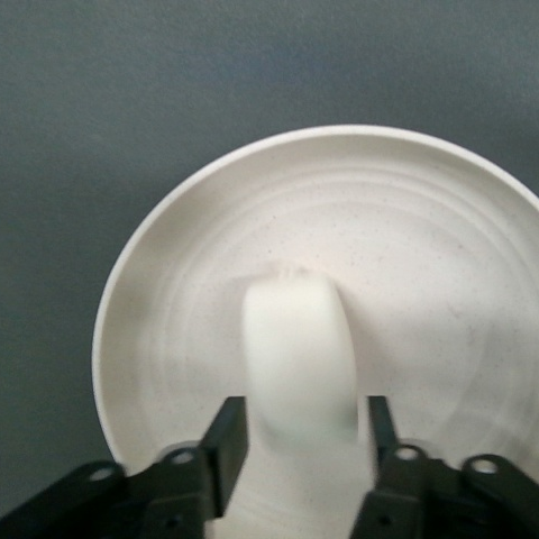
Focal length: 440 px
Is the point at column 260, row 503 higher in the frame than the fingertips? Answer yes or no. No.
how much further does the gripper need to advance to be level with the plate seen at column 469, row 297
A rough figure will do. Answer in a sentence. The forward distance from the fingertips along the approach axis to the plate seen at column 469, row 297 is 2 cm.
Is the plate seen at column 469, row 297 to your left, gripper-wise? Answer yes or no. no
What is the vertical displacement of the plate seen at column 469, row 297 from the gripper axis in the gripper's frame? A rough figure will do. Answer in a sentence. For the arm to point straight at the plate seen at column 469, row 297, its up/down shift in the gripper's own frame is 5 cm up.
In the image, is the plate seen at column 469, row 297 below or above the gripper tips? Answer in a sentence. The plate seen at column 469, row 297 appears above the gripper tips in the image.
